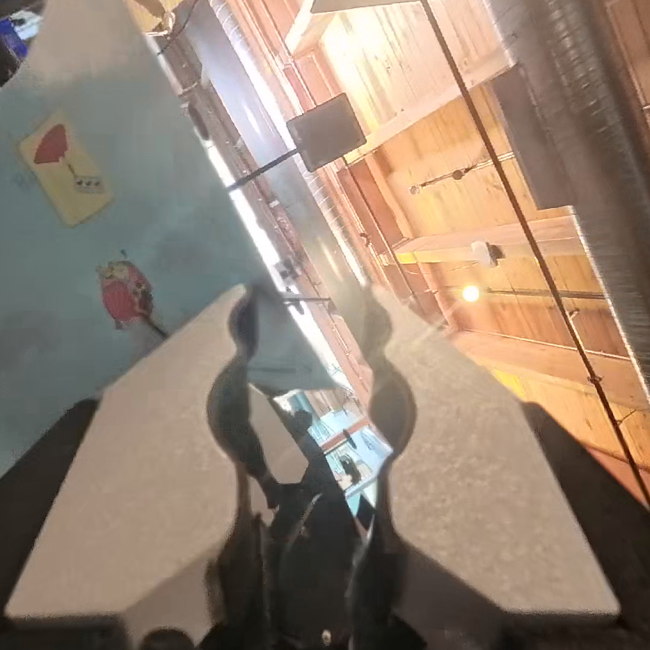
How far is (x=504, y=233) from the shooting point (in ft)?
15.211

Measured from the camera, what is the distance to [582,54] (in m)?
2.323

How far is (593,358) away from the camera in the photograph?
470.6 cm

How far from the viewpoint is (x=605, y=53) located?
91.33 inches

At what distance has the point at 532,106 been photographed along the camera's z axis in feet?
8.559

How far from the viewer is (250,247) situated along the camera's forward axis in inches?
6.46

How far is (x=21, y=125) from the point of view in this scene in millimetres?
186

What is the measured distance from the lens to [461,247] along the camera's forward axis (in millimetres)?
4999
